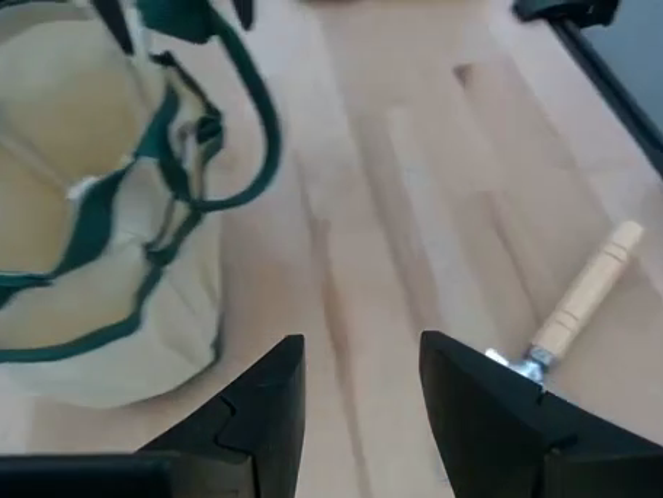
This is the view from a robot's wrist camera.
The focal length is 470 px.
Operator: Would you need to subtract from the wooden handle's x-coordinate to reach the centre's x? Return JSON.
Robot: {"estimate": "yes"}
Operator: Of the two sideways gaps around the bag @ column 109, row 249, is the gap to the left border the larger one? Return JSON.
Robot: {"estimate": "no"}
